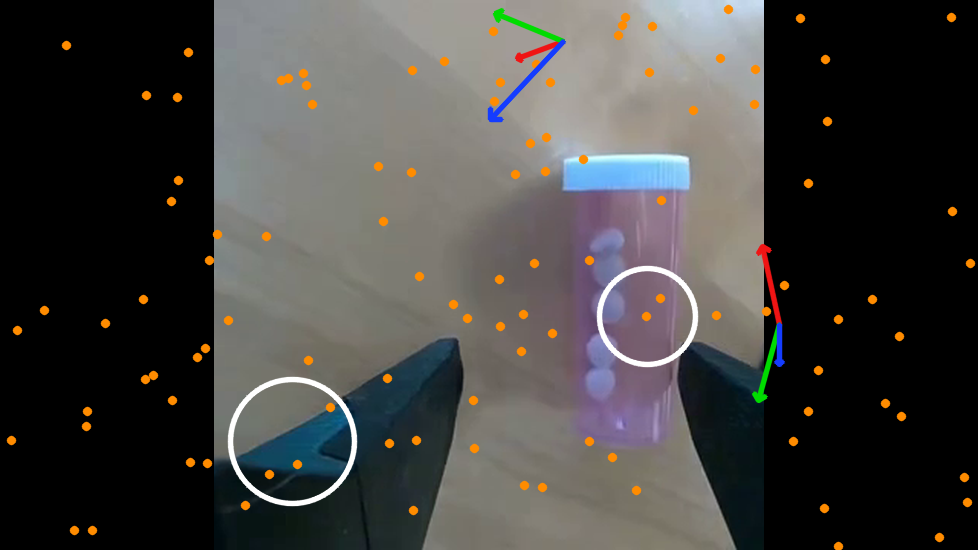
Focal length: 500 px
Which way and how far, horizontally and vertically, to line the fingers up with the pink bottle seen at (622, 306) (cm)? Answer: 1.0 to the right / 1.2 up
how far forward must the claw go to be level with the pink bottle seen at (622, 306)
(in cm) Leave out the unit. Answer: 0.5
